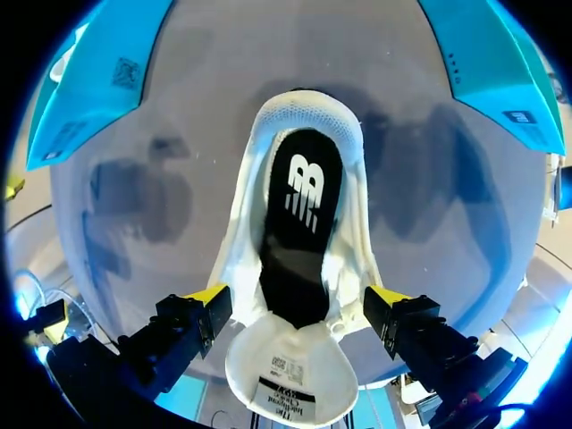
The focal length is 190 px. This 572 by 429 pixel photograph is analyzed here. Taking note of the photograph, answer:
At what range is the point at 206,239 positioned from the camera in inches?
7.82

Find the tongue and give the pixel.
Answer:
(286,380)

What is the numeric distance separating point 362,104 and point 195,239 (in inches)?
9.36

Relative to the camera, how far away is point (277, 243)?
159 mm

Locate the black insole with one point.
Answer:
[299,215]

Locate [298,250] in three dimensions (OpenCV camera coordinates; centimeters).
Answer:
(0.0, 2.6, 15.8)

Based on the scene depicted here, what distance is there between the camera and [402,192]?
18.5 cm

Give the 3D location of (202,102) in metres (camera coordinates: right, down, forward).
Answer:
(-0.101, -0.124, 0.151)

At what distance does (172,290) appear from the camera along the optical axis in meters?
0.225

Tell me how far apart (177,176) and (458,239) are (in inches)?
15.24

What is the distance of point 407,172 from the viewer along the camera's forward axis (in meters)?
0.178

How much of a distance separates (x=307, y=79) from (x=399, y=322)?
0.204m

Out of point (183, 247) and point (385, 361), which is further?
point (385, 361)

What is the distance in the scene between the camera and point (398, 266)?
0.215 metres

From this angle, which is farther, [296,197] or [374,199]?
[374,199]

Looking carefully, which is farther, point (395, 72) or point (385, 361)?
point (385, 361)

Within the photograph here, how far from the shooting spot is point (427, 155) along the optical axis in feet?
0.562

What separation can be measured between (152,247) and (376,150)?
305 mm

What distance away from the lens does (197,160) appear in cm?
17.1
